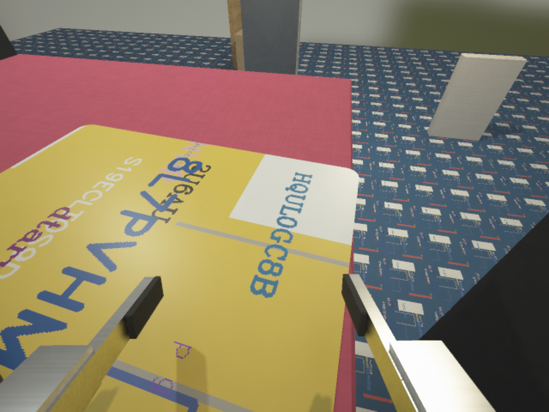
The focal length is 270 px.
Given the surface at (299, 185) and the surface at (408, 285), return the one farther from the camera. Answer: surface at (408, 285)
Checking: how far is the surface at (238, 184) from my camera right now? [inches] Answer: 7.6
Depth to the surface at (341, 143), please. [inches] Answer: 9.2
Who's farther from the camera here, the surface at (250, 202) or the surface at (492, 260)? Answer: surface at (492, 260)
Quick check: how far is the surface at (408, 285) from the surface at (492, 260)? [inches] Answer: 17.2
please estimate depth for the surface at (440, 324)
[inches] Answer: 28.3
